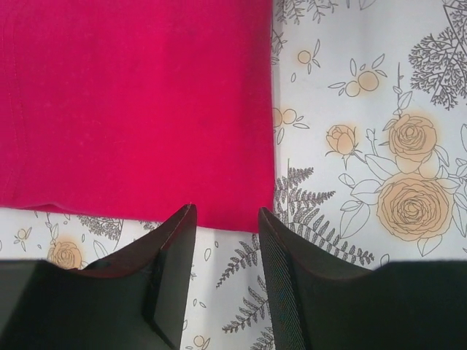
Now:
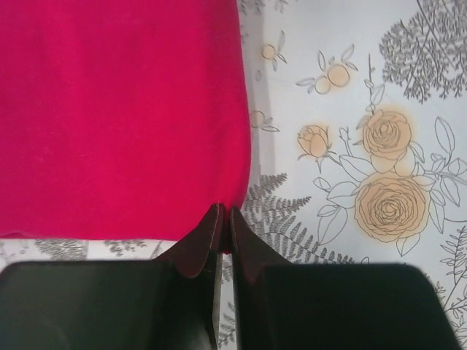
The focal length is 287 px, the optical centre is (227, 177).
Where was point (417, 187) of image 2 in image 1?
[441, 189]
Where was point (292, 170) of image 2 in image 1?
[319, 165]
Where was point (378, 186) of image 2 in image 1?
[401, 185]
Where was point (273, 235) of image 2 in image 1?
[296, 225]
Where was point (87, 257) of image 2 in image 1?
[120, 232]
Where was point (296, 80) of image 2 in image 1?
[328, 83]
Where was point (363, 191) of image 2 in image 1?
[386, 189]
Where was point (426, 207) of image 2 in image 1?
[449, 209]
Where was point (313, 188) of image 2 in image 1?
[338, 183]
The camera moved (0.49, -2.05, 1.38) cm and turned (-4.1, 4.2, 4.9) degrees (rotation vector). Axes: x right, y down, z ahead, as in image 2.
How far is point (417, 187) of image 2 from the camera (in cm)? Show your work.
In image 1: (441, 189)
Lens distortion: small
Without the rotation = (441, 189) rotated by (4.1, -4.2, -4.9) degrees = (410, 152)
Parallax in y = 152 - 187 = -35 px
Pixels from centre = 152 - 177 = -25 px
Depth = (focal length * move down - pixels from centre * move ahead) / parallax = (287 * (-2.05) - (-25) * 1.38) / (-35) = (-588.35 - (-34.5)) / (-35) = -553.85 / (-35) = 15.8 cm
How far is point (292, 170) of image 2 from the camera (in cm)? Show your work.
In image 1: (319, 165)
Lens distortion: small
Without the rotation = (319, 165) rotated by (4.1, -4.2, -4.9) degrees = (295, 138)
Parallax in y = 138 - 170 = -32 px
Pixels from centre = 138 - 177 = -39 px
Depth = (focal length * move down - pixels from centre * move ahead) / parallax = (287 * (-2.05) - (-39) * 1.38) / (-32) = (-588.35 - (-53.82)) / (-32) = -534.53 / (-32) = 16.7 cm
